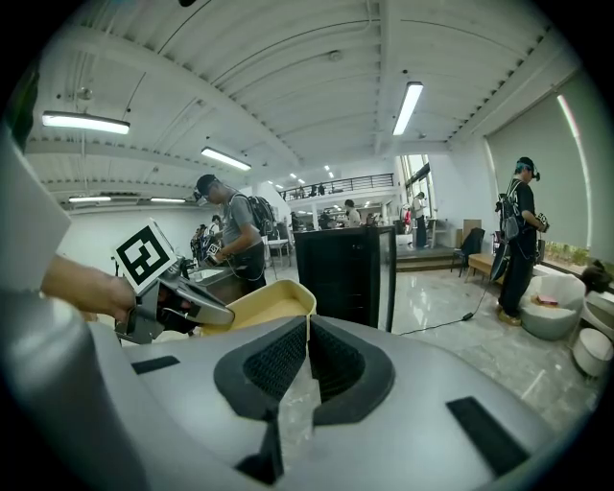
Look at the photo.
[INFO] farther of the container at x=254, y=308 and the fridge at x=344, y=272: the fridge
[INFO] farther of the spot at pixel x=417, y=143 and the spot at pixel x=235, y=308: the spot at pixel x=417, y=143
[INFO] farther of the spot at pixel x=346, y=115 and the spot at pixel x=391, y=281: the spot at pixel x=346, y=115
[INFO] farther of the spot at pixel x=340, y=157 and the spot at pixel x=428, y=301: the spot at pixel x=340, y=157
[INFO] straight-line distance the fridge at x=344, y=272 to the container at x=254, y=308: 63.9cm
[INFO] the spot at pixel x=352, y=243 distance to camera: 74.7cm
